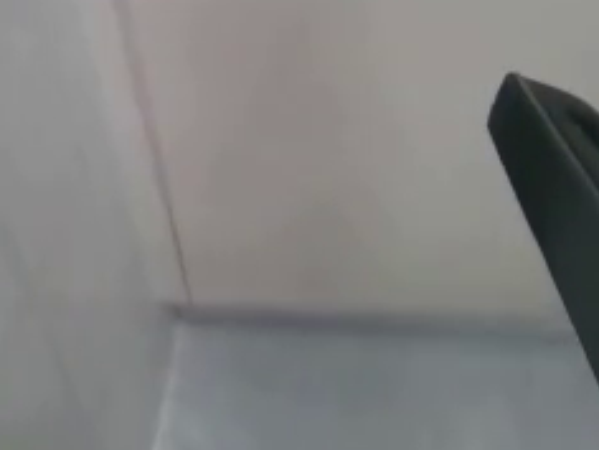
Camera-to-spot at (x=148, y=143) range (mm)? Return JSON. -> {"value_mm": 680}
Camera-to-spot at (x=143, y=400) range (mm)? Return JSON. -> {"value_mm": 803}
Camera-to-spot at (x=39, y=336) range (mm)? Return JSON. -> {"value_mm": 550}
Camera-to-spot at (x=270, y=97) range (mm)? Return JSON. -> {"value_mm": 633}
Camera-to-spot at (x=374, y=138) range (mm)? Return JSON. -> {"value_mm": 658}
Camera-to-spot at (x=366, y=217) range (mm)? Return JSON. -> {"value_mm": 733}
Now find how far the spot at (x=39, y=336) is from the spot at (x=143, y=400). (Unit: mm) Return JSON. -> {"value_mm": 270}
More than 300 millimeters between the camera and the spot at (x=105, y=153)? Return JSON. -> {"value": true}
